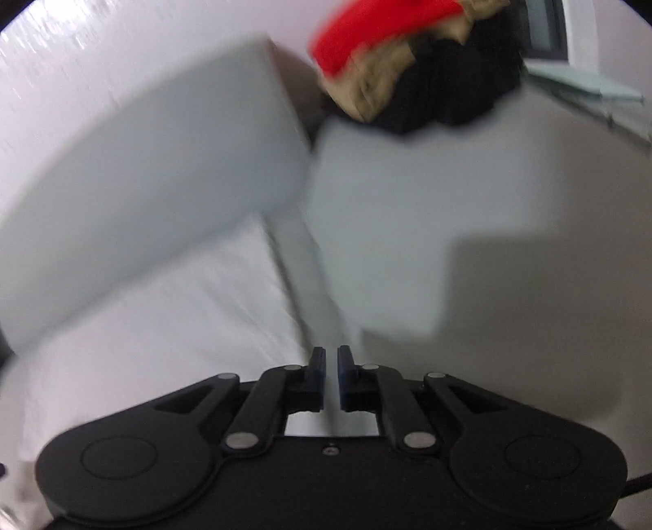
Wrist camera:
What's the depth of the spot at (156,278) in this frame? Reply in plain English.
Answer: I'd say 31 centimeters.
The spot at (269,268) or the spot at (376,264), which one's closer? Reply in plain English.
Answer: Looks like the spot at (376,264).
What depth would a depth sensor at the camera report for the spot at (158,264)? Reply in plain English.
Answer: Depth: 33 centimeters.
For this photo, is the spot at (257,434) or the spot at (194,242) closer to the camera? Reply in plain English.
Answer: The spot at (257,434) is nearer.
Please report the distance between the lens and the spot at (471,374). Reply in plain English.
Answer: Approximately 12 centimeters.
